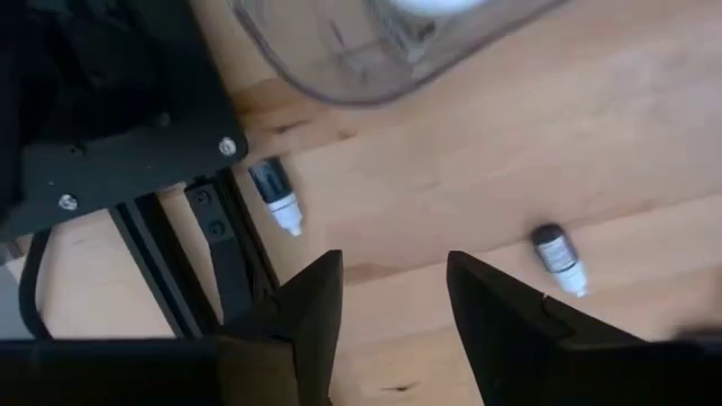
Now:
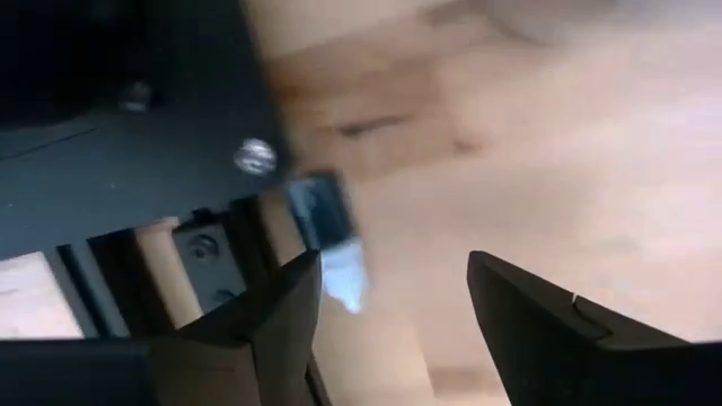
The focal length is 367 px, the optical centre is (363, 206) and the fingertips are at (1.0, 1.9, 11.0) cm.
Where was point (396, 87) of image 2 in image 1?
[302, 104]
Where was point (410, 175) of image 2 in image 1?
[317, 151]
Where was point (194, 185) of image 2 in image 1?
[195, 164]
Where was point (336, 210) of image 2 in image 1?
[280, 177]
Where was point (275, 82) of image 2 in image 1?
[237, 106]
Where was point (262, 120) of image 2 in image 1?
[231, 126]
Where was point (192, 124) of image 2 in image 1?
[193, 131]
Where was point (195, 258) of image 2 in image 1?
[198, 202]
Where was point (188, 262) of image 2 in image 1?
[194, 205]
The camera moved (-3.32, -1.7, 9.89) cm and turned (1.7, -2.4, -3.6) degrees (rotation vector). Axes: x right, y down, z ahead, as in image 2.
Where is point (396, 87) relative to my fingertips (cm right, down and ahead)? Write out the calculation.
Same point in image 1: (302, 104)
Lens distortion: small
Without the rotation = (302, 104) rotated by (-1.7, 2.4, 3.6) degrees = (324, 113)
Shift in x = 324 - 396 = -72 px
Pixels from centre = 324 - 363 = -39 px
Depth = (focal length * move right - pixels from centre * move ahead) / shift = (367 * (-3.32) - (-39) * 9.89) / (-72) = (-1218.44 - (-385.71)) / (-72) = -832.73 / (-72) = 11.6 cm
Right of the camera = (x - centre x) * depth / focal length = (396 - 363) * 11.6 / 367 = 1.0 cm
Down from the camera = (y - centre y) * depth / focal length = (87 - 206) * 11.6 / 367 = -3.8 cm
Offset = (right, down, depth) - fingertips = (1.0, -3.8, 11.6) - (1.0, 1.9, 11.0) = (0.0, -5.7, 0.6) cm
Would the fingertips close on that exact spot? no
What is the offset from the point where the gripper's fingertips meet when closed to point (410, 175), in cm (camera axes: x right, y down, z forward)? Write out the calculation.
Same point in image 1: (317, 151)
Lens distortion: small
Without the rotation = (317, 151) rotated by (-1.7, 2.4, 3.6) degrees = (336, 160)
Shift in x = 336 - 410 = -74 px
Pixels from centre = 336 - 363 = -27 px
Depth = (focal length * move right - pixels from centre * move ahead) / shift = (367 * (-3.32) - (-27) * 9.89) / (-74) = (-1218.44 - (-267.03)) / (-74) = -951.41 / (-74) = 12.9 cm
Right of the camera = (x - centre x) * depth / focal length = (410 - 363) * 12.9 / 367 = 1.7 cm
Down from the camera = (y - centre y) * depth / focal length = (175 - 206) * 12.9 / 367 = -1.1 cm
Offset = (right, down, depth) - fingertips = (1.7, -1.1, 12.9) - (1.0, 1.9, 11.0) = (0.7, -3.0, 1.9) cm
Would the fingertips close on that exact spot? no
